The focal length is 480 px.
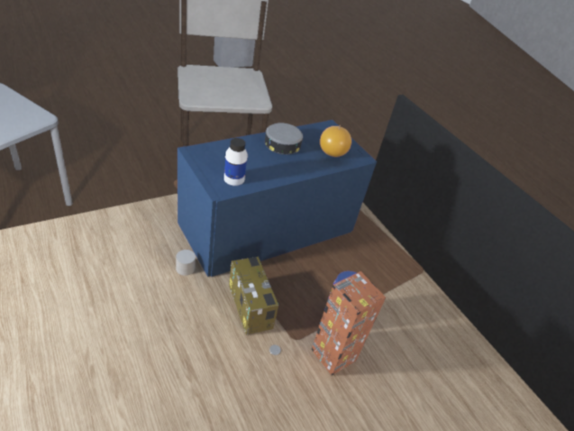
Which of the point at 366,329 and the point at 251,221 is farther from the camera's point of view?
the point at 251,221

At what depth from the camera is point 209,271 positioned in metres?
1.067

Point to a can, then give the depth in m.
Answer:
[283, 139], 1.061 m

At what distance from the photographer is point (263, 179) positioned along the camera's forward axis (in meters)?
1.000

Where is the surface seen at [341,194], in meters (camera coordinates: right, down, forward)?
(0.128, -0.050, 1.123)

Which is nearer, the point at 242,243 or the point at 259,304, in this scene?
the point at 259,304

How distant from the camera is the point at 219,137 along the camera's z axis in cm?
284.6

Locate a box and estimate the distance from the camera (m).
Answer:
(347, 322), 0.839 m

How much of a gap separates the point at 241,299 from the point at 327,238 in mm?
334

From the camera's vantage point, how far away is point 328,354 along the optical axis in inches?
36.55

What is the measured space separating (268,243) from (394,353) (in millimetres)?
366

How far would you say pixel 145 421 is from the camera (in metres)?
0.824

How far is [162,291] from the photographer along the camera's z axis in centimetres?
103.0

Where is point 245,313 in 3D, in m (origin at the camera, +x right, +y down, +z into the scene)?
(-0.084, 0.197, 0.960)

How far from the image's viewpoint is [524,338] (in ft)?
4.065

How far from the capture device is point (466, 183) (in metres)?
1.295

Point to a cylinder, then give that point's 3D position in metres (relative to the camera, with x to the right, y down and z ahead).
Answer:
(185, 262), at (-0.224, 0.104, 1.047)

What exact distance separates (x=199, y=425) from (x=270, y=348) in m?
0.203

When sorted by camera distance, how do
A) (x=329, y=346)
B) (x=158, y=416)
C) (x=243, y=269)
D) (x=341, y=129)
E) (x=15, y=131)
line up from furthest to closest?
1. (x=15, y=131)
2. (x=341, y=129)
3. (x=243, y=269)
4. (x=329, y=346)
5. (x=158, y=416)

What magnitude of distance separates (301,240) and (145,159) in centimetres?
167.3
